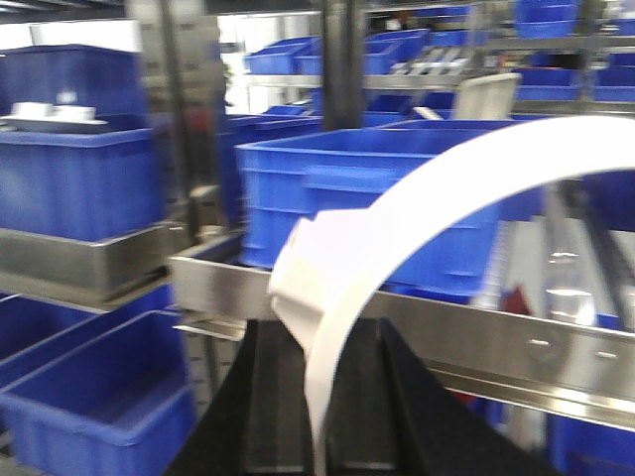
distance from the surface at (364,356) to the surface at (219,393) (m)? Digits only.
0.029
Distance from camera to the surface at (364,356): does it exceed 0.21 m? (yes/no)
No
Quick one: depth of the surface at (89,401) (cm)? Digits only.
121.2
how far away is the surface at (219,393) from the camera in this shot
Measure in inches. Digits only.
3.5
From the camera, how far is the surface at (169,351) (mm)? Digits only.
1361
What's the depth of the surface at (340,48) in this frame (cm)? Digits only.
101.4
